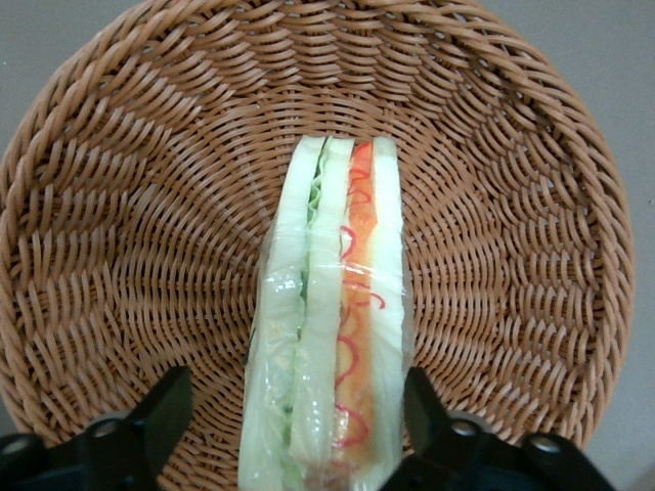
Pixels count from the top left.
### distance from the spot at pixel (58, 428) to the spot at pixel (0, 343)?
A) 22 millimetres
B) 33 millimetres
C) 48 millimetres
C) 48 millimetres

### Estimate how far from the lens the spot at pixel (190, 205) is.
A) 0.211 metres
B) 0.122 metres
A) 0.211 metres

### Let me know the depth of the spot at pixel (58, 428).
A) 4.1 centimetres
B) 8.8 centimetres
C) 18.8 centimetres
C) 18.8 centimetres

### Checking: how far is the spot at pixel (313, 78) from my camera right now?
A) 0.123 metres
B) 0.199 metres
B) 0.199 metres

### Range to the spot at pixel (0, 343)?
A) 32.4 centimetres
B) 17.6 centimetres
B) 17.6 centimetres

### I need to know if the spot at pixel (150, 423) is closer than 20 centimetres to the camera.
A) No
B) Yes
B) Yes

